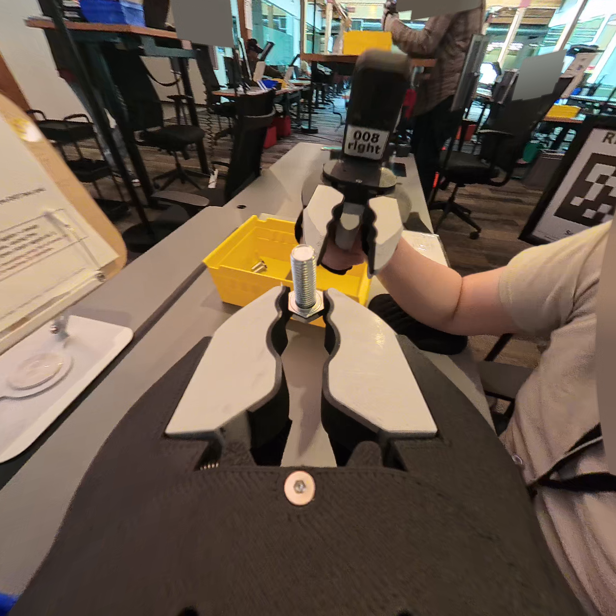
Operator: Is pixel [64, 417] further away from the camera than pixel [102, 21]? Answer yes or no.
Robot: no
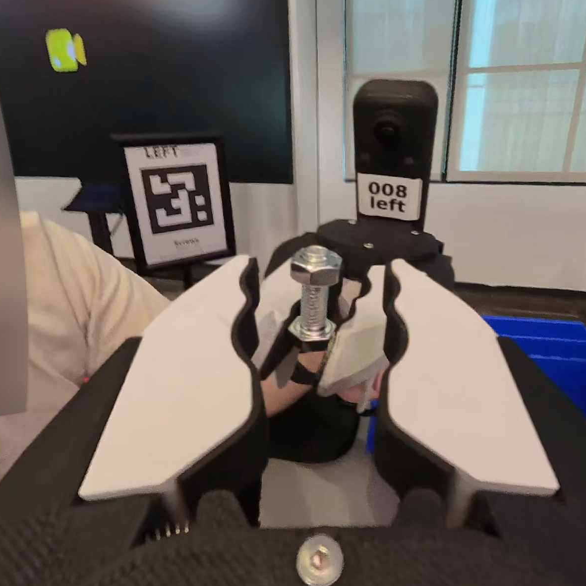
Operator: Is pixel [317, 486] further away from the camera than pixel [464, 281]? Answer yes or no.
Robot: no
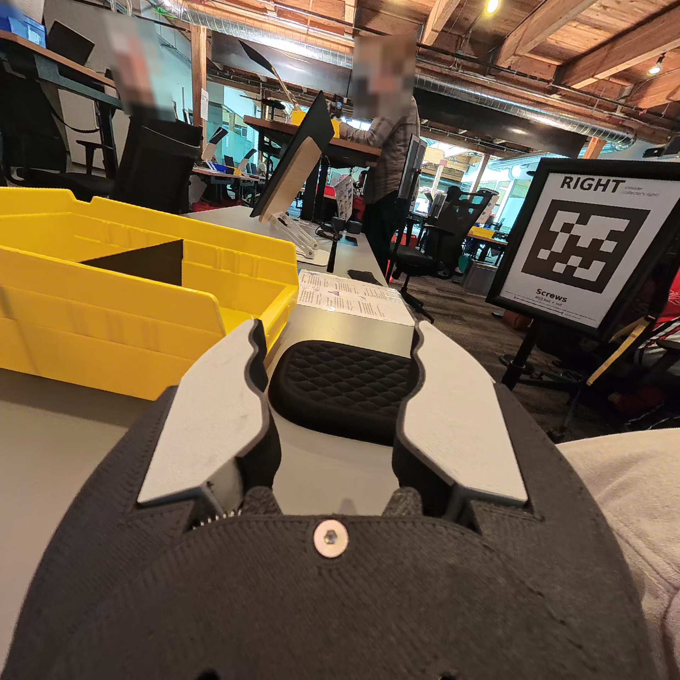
Operator: Is pixel [31, 568] further away from the camera than pixel [646, 456]? Answer yes or no.
Robot: no
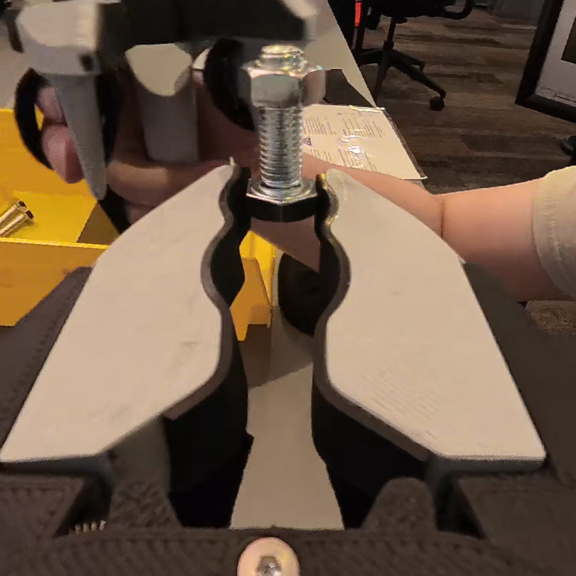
Operator: Is pixel [414, 11] further away from the camera than pixel [191, 99]? Answer yes or no.
Robot: yes
